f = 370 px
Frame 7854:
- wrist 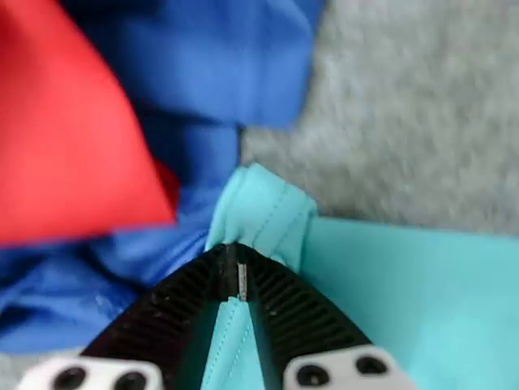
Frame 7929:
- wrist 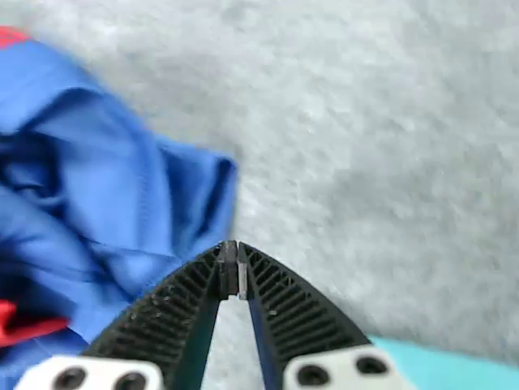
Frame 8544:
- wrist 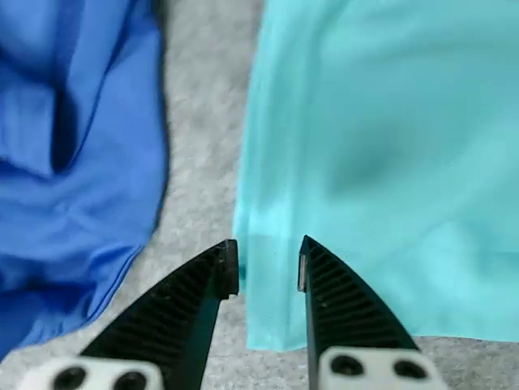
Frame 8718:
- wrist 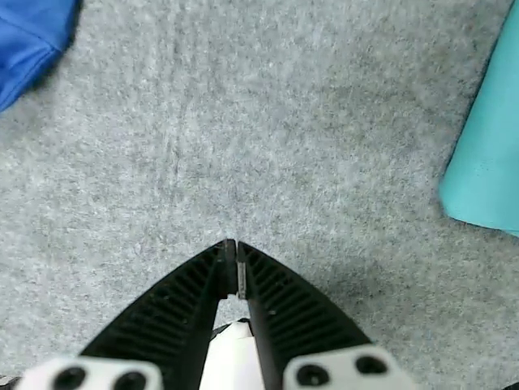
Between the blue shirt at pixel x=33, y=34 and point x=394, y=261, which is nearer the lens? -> blue shirt at pixel x=33, y=34
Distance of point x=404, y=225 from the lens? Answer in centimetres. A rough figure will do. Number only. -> 21
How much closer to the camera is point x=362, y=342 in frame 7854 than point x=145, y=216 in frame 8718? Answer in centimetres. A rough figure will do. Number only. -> 13
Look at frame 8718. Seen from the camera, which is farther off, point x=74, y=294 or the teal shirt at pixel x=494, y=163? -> point x=74, y=294
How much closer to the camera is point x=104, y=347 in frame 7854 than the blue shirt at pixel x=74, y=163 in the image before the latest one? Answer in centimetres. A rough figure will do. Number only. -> 5
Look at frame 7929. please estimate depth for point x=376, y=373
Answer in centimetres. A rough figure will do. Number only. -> 8
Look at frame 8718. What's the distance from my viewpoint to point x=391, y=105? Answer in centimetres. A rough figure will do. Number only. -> 19
